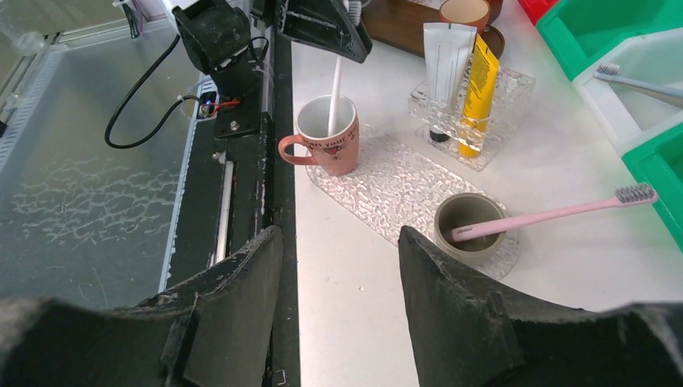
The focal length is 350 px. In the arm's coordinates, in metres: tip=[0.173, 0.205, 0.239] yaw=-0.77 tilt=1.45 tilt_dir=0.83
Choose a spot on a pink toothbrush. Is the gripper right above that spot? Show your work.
Pink toothbrush: at (636, 195)
Spot straight below the gripper: (387, 333)
Offset right in the image ≈ 0.185 m
Offset up in the image ≈ 0.059 m
Image right, in the arm's axes = (cos(yaw), sin(yaw)) = (cos(-0.77), sin(-0.77)) = (0.718, -0.696)
Image up, in the arm's axes = (-sin(yaw), cos(yaw)) = (0.696, 0.718)
Move = offset right × image right + offset up × image up = 0.185 × (0.718, -0.696) + 0.059 × (0.696, 0.718) = (0.174, -0.086) m
Target = tip + move = (0.173, 0.205) + (0.174, -0.086) = (0.347, 0.119) m
Distance to move = √(0.174² + (-0.086)²) = 0.194 m
Lined up (within 0.02 m)? 0.194 ≥ 0.02, so no
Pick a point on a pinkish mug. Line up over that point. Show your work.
Pinkish mug: at (333, 149)
Spot straight below the gripper: (387, 333)
Offset right in the image ≈ -0.042 m
Offset up in the image ≈ 0.180 m
Image right, in the arm's axes = (cos(yaw), sin(yaw)) = (cos(-0.77), sin(-0.77)) = (0.718, -0.696)
Image up, in the arm's axes = (-sin(yaw), cos(yaw)) = (0.696, 0.718)
Move = offset right × image right + offset up × image up = -0.042 × (0.718, -0.696) + 0.180 × (0.696, 0.718) = (0.095, 0.158) m
Target = tip + move = (0.173, 0.205) + (0.095, 0.158) = (0.268, 0.363) m
Distance to move = √(0.095² + 0.158²) = 0.184 m
Lined up to begin with (within 0.02 m)? 0.184 ≥ 0.02, so no
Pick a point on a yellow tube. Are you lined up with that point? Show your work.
Yellow tube: at (485, 62)
Spot straight below the gripper: (387, 333)
Offset right in the image ≈ 0.115 m
Offset up in the image ≈ 0.208 m
Image right, in the arm's axes = (cos(yaw), sin(yaw)) = (cos(-0.77), sin(-0.77)) = (0.718, -0.696)
Image up, in the arm's axes = (-sin(yaw), cos(yaw)) = (0.696, 0.718)
Move = offset right × image right + offset up × image up = 0.115 × (0.718, -0.696) + 0.208 × (0.696, 0.718) = (0.227, 0.069) m
Target = tip + move = (0.173, 0.205) + (0.227, 0.069) = (0.400, 0.274) m
Distance to move = √(0.227² + 0.069²) = 0.237 m
Lined up (within 0.02 m)? 0.237 ≥ 0.02, so no
